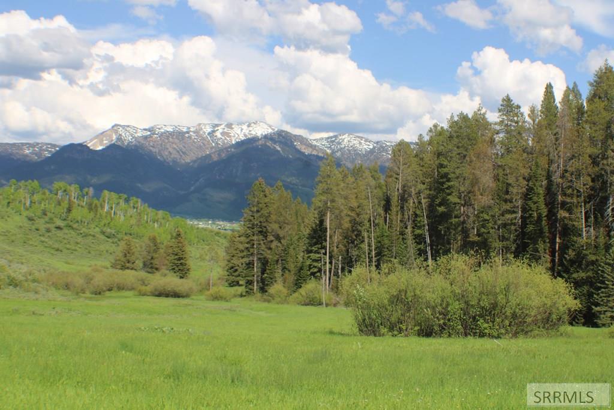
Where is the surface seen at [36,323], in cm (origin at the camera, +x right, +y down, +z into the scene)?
(-1507, 662, 2630)

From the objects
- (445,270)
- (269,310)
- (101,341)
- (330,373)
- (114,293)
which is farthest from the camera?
(114,293)

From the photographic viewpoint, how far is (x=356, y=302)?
88.7 feet

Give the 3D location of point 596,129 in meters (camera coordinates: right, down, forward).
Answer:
(29.79, -7.76, 48.44)

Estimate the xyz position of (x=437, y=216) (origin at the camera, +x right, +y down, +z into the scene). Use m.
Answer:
(18.67, 1.63, 67.50)

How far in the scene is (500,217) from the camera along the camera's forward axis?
5556 cm

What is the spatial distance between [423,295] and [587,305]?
31777 millimetres

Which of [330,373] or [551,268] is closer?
[330,373]

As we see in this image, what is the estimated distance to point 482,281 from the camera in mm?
25594

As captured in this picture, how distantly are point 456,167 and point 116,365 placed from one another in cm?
5549

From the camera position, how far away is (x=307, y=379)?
37.7 ft

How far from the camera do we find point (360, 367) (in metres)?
13.5

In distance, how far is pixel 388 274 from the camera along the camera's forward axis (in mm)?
28922

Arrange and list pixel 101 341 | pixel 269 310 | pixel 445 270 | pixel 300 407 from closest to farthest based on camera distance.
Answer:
pixel 300 407 → pixel 101 341 → pixel 445 270 → pixel 269 310

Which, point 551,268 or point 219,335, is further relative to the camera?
point 551,268

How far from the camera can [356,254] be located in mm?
76000

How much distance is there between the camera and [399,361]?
1490 cm

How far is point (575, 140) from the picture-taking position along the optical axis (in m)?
49.6

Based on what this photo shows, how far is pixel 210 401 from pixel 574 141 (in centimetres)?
5166

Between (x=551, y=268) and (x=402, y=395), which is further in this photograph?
(x=551, y=268)

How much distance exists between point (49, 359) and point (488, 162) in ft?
175

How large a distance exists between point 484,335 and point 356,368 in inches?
587

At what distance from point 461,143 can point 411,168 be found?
9.78 m
